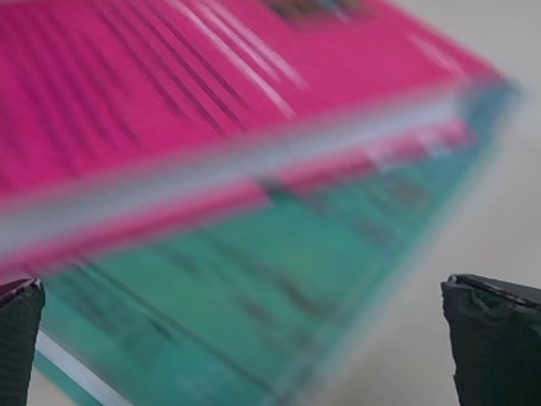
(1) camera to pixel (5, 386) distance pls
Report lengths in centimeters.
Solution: 8 cm
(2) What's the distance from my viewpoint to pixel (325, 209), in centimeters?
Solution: 23 cm
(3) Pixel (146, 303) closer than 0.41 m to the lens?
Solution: yes
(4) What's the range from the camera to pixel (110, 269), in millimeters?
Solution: 191 mm
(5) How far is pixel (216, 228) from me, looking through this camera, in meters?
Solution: 0.21 m
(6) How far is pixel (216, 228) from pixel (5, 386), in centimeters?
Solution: 14 cm
